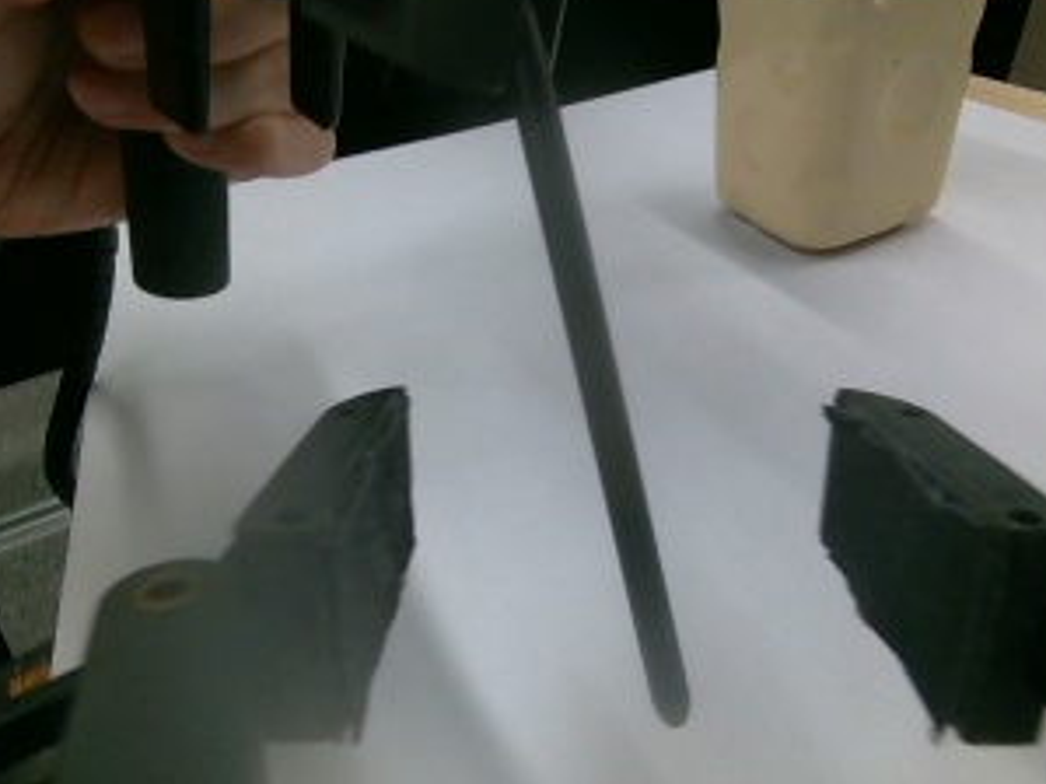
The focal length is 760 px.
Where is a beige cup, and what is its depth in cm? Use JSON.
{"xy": [844, 54], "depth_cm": 27.4}
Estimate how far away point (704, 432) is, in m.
0.247
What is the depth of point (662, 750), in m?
0.166
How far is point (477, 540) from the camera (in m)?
0.221
